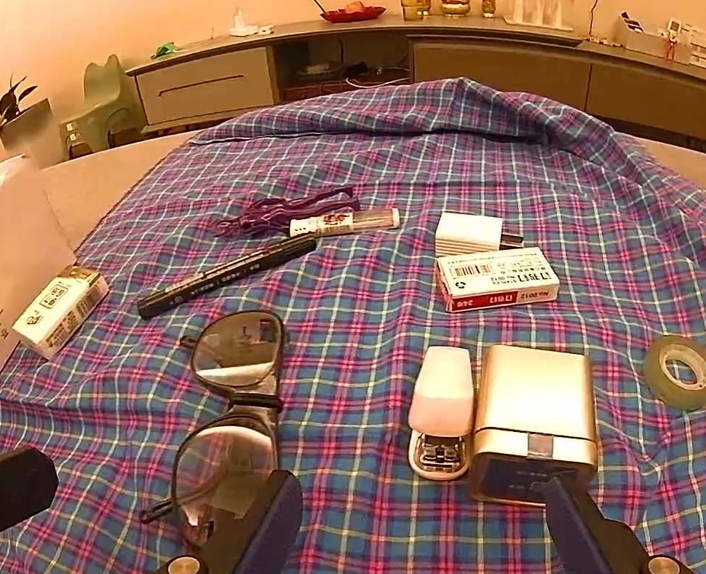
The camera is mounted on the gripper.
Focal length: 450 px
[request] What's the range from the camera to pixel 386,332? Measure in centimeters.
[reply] 24.9 cm.
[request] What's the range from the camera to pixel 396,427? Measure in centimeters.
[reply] 20.0 cm.
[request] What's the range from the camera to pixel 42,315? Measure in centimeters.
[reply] 28.4 cm.
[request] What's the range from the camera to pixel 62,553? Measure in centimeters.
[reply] 15.7 cm.
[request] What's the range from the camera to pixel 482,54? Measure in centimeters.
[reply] 124.5 cm.
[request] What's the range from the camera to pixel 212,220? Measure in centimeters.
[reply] 35.7 cm.
